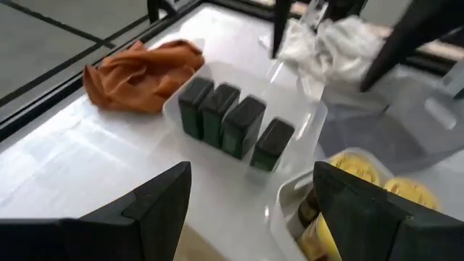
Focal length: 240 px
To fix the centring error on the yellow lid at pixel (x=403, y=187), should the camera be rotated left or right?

right

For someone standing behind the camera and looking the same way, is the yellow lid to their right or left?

right

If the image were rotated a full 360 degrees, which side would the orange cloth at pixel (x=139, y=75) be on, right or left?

left

